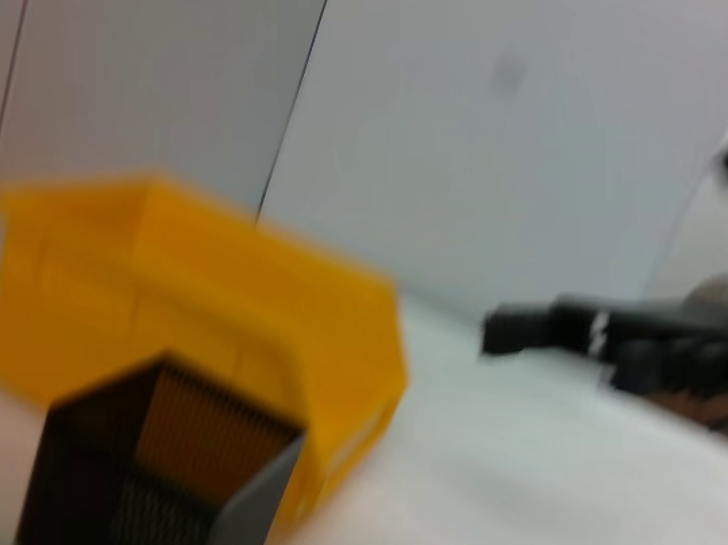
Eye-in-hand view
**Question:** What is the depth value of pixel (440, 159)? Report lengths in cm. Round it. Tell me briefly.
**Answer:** It's 83 cm away.

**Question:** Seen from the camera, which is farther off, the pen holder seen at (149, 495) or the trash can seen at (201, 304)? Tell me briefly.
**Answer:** The trash can is deeper.

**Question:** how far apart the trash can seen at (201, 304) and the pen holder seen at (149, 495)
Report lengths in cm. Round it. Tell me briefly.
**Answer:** Roughly 14 cm in a straight line.

